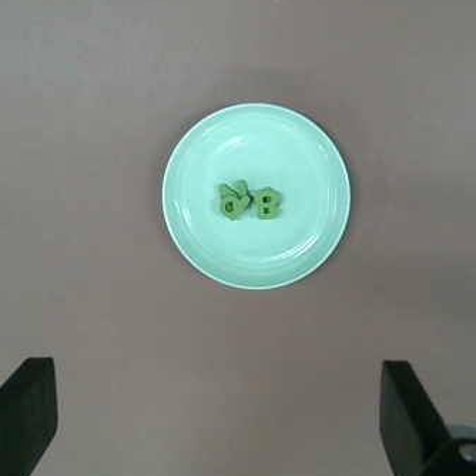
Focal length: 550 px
> Calculate the end-effector-frame translation, excluding approach, that aligns the gripper with the green plate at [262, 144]. [cm]
2.1 centimeters to the right, 6.5 centimeters up
> How far ahead of your fingertips is the green plate, counting only the way the gripper faces in cm?
~44.4 centimeters
